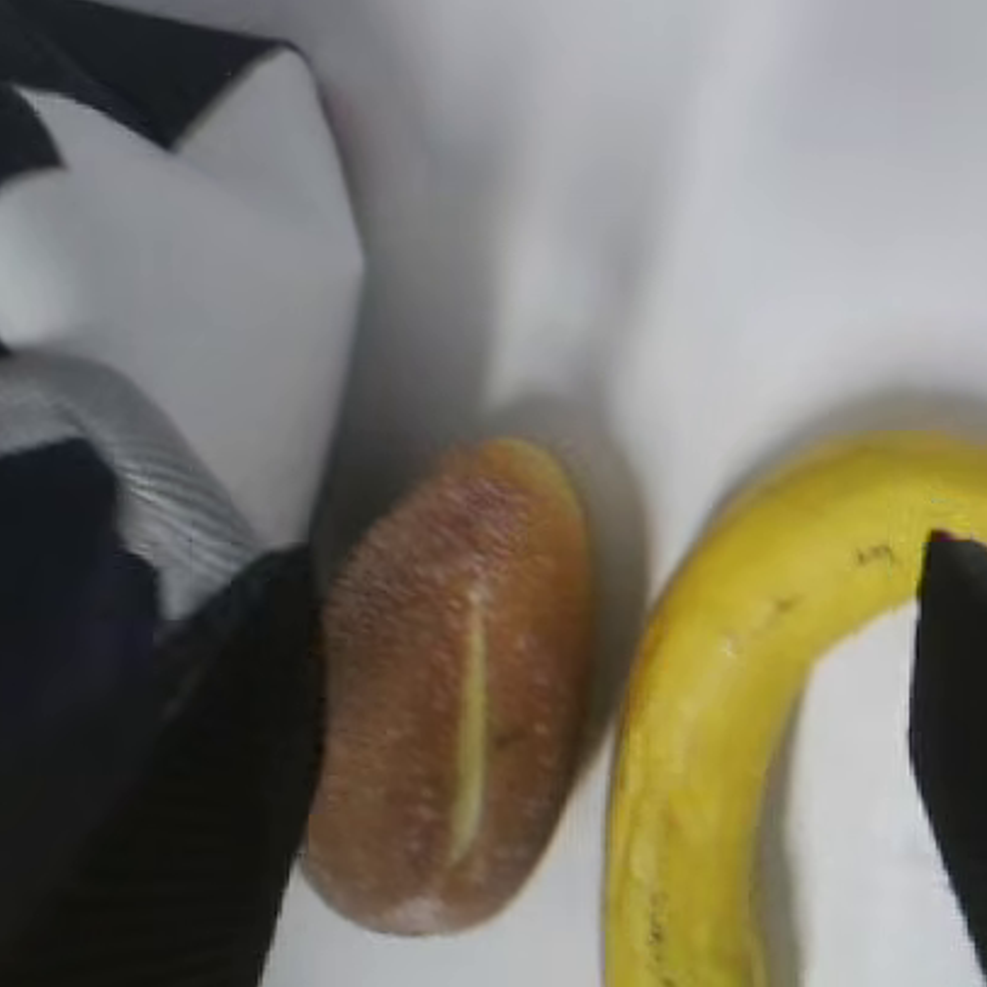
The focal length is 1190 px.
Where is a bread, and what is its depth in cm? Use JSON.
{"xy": [460, 606], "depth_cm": 24.1}
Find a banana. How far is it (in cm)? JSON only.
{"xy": [818, 553], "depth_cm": 23.1}
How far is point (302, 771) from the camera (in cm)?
11.3
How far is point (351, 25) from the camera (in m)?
0.293
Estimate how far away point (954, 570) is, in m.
0.110
